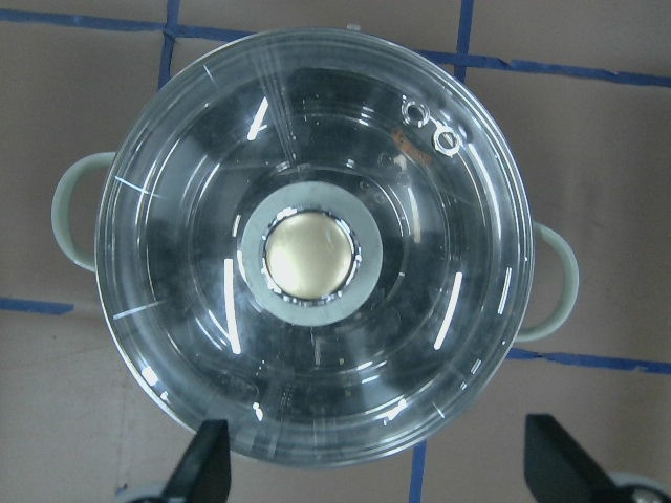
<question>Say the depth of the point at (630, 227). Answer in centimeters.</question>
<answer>40.4 cm</answer>
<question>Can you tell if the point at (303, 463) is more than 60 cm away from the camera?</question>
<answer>no</answer>
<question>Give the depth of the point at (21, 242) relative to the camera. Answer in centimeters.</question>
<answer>40.3 cm</answer>
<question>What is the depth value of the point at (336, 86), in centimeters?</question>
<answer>29.8 cm</answer>
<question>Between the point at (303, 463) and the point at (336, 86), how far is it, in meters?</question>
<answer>0.220 m</answer>
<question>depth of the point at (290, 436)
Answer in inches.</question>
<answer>11.0 in</answer>
